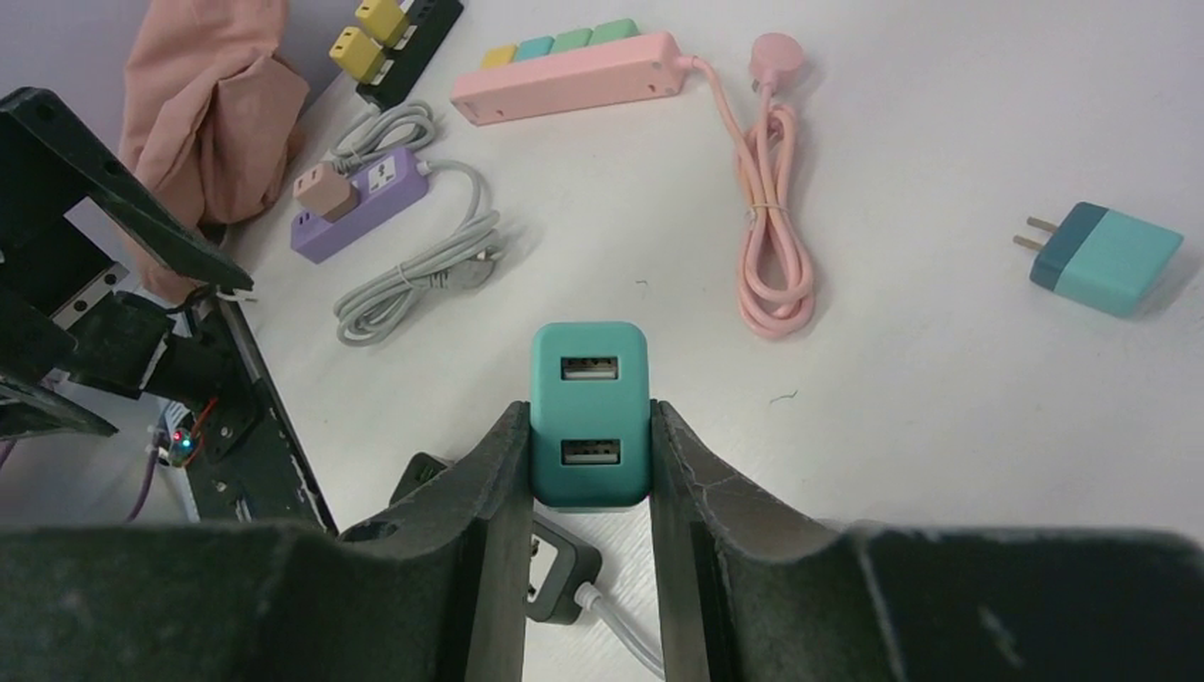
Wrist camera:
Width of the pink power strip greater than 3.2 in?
No.

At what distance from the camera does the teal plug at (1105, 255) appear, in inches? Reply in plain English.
Looks like 11.4 in.

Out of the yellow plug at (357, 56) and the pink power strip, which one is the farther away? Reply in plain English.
The yellow plug.

